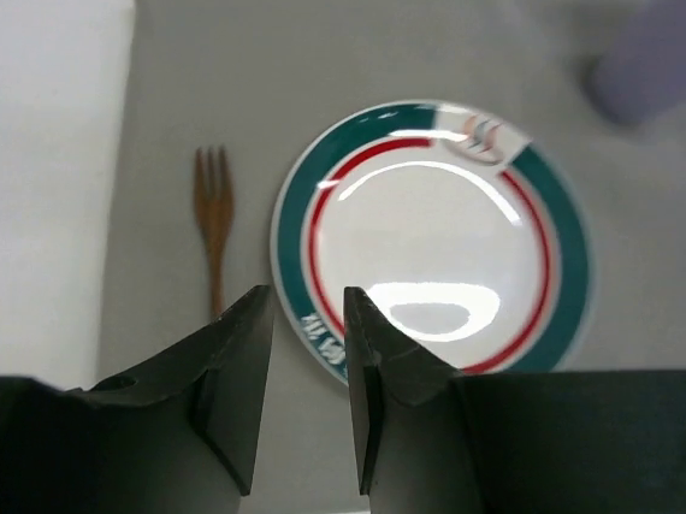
plate pixel = <432, 238>
the wooden fork fingertip range = 14.9 centimeters
